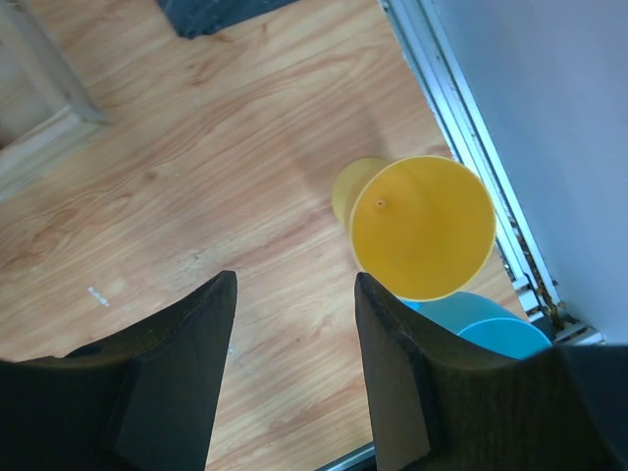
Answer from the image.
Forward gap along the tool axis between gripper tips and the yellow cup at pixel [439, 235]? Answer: 80 millimetres forward.
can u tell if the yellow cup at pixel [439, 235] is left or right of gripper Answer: right
